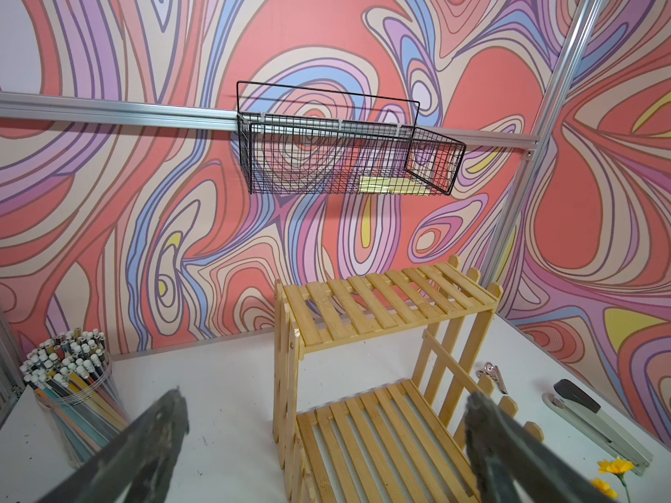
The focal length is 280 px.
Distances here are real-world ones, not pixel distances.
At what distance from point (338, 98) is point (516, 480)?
1.975 ft

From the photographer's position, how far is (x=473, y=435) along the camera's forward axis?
3.53 inches

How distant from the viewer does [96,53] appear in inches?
15.50

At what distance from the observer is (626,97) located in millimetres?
632

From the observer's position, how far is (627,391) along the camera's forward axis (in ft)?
2.19

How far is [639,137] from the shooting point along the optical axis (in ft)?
2.02

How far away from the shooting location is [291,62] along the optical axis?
0.51m

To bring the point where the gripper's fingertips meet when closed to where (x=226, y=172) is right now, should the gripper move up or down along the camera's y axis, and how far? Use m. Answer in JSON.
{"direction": "up", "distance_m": 0.194}

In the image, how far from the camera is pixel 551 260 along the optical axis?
78.8 cm

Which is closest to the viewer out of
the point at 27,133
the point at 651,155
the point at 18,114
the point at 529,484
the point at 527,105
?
the point at 529,484

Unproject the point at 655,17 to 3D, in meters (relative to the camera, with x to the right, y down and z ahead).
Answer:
(0.626, -0.432, 0.586)

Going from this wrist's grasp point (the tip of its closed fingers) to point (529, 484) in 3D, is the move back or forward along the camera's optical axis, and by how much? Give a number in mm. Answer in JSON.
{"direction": "back", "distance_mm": 31}

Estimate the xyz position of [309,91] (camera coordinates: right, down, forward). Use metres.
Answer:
(-0.052, -0.289, 0.537)

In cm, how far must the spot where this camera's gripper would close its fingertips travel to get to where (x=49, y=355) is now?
43.1

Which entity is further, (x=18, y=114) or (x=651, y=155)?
(x=651, y=155)

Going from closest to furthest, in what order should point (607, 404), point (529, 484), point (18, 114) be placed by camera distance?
point (529, 484)
point (18, 114)
point (607, 404)

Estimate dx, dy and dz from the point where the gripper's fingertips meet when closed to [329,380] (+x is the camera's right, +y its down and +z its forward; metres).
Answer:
(-0.009, 0.200, 0.491)

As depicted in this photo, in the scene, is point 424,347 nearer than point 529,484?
No

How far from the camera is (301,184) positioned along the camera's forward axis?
1.992ft

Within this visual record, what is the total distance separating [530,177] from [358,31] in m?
0.60

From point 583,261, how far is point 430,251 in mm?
348

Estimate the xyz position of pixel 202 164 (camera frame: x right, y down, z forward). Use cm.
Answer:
(-25.0, -15.3, 51.1)

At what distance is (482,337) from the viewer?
1.398 feet

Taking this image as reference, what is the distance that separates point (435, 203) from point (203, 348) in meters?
0.67

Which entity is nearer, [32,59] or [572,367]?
[32,59]

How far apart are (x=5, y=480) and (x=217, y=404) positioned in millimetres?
286

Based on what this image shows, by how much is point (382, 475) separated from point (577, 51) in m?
0.95
